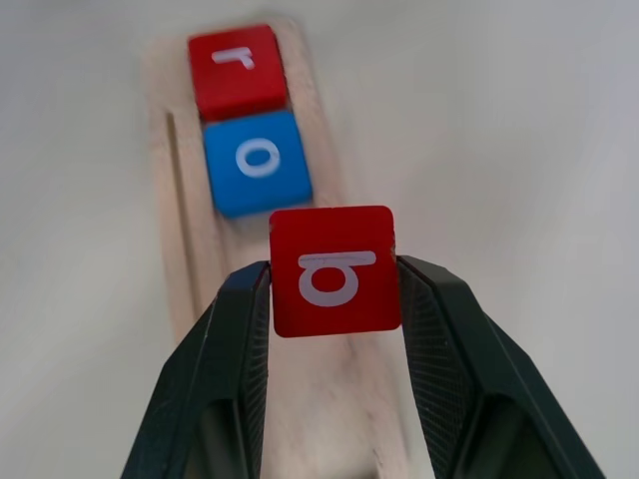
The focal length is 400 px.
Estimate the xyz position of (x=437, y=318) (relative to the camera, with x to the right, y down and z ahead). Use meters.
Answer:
(0.023, 0.015, 0.072)

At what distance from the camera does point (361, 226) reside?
3.89 inches

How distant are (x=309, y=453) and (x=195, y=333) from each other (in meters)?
0.066

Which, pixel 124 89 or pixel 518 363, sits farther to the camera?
pixel 124 89

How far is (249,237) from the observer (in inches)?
5.06

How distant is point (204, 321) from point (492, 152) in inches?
4.48

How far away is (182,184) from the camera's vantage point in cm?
13.0

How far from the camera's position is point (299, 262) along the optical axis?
0.322 ft

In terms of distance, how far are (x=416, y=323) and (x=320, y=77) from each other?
9.9cm

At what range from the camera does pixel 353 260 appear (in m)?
0.098

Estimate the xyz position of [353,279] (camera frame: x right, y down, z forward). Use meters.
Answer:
(0.010, 0.010, 0.098)

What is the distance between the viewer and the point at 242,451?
63 mm

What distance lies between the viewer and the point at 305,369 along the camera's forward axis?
0.119m

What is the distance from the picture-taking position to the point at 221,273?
123mm

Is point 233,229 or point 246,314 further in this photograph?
point 233,229

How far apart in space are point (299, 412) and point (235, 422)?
6.1 cm

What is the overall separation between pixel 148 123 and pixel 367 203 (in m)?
0.083

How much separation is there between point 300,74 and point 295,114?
1.7cm

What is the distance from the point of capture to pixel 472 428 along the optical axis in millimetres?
60

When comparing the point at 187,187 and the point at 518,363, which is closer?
the point at 518,363

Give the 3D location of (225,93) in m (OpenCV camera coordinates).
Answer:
(-0.030, -0.050, 0.134)
